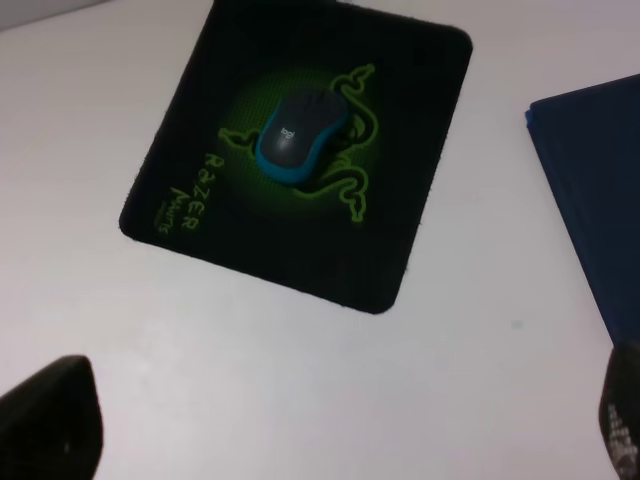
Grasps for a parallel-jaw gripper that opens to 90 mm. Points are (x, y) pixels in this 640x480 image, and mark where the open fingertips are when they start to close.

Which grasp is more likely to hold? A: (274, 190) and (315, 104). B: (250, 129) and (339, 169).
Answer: B

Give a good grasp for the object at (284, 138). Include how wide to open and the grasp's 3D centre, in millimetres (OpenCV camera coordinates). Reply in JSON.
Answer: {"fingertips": [[265, 117], [339, 156]], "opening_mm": 76, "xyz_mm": [-21, -93, 526]}

